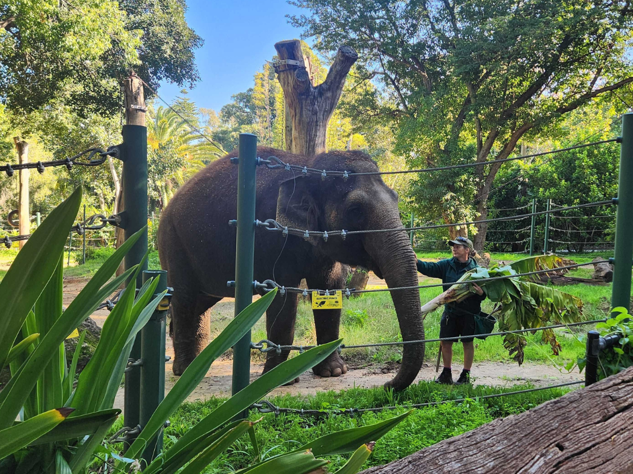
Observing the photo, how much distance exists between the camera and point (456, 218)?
13.0 metres

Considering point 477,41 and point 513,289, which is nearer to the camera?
point 513,289

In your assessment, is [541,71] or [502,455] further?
[541,71]

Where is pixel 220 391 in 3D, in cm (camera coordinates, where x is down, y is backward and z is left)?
(129, -423, 80)

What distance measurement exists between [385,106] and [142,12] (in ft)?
25.6

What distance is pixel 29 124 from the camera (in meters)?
15.5

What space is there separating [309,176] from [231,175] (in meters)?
0.91

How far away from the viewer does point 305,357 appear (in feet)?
4.13

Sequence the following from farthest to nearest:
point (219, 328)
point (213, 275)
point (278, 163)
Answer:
point (219, 328) → point (213, 275) → point (278, 163)

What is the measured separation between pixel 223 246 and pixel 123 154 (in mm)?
2845

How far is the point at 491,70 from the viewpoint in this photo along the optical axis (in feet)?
40.8

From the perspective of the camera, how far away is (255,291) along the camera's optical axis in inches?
94.2

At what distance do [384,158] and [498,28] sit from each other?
15.4m

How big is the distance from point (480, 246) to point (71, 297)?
9.87 m

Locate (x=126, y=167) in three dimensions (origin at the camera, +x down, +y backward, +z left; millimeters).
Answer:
(-240, -1747, 656)

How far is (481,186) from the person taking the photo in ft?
45.1

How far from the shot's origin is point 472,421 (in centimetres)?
267

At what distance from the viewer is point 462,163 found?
13.7m

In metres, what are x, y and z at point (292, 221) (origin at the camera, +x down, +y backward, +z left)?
(-0.12, -4.02, 0.19)

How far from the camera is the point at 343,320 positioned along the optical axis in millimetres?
7131

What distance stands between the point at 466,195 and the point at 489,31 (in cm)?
401

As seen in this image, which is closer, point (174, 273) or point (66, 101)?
point (174, 273)

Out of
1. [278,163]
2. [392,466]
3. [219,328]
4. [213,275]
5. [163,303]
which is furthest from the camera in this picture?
[219,328]
